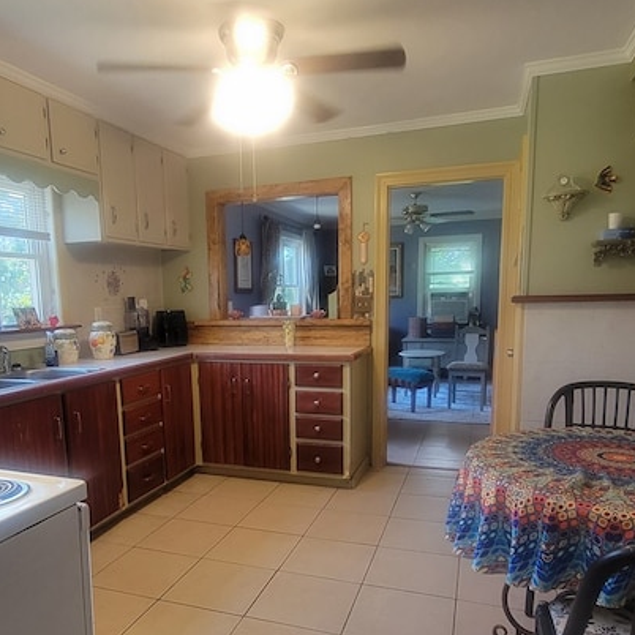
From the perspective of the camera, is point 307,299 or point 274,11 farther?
point 307,299

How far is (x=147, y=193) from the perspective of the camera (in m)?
3.86

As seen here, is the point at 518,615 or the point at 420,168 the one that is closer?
the point at 518,615

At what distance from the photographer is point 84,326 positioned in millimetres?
3582

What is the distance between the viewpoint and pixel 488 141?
384 centimetres

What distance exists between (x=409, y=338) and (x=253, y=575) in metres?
5.77

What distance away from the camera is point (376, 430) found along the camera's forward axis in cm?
411

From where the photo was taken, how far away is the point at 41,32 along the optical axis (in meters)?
2.47

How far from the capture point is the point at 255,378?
3679 millimetres

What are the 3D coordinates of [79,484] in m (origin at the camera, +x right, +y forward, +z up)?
(-0.52, 1.12, -0.37)

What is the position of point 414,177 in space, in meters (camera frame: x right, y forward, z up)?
(0.65, 3.95, 0.93)

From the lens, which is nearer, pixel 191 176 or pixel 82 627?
pixel 82 627

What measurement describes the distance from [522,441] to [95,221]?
2773 millimetres

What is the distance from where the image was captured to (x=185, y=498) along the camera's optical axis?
336 cm

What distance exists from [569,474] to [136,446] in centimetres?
244

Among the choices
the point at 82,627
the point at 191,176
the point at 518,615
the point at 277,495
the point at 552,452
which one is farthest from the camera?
the point at 191,176

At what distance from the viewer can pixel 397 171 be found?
4001 mm

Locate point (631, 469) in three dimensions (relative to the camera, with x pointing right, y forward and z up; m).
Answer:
(0.90, 1.61, -0.45)

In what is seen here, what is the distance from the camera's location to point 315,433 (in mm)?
3596

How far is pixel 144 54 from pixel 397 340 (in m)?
6.33

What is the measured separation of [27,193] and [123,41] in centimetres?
119

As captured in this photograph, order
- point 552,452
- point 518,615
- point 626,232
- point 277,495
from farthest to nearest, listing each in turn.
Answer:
1. point 277,495
2. point 626,232
3. point 518,615
4. point 552,452

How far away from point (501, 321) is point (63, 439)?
279 cm
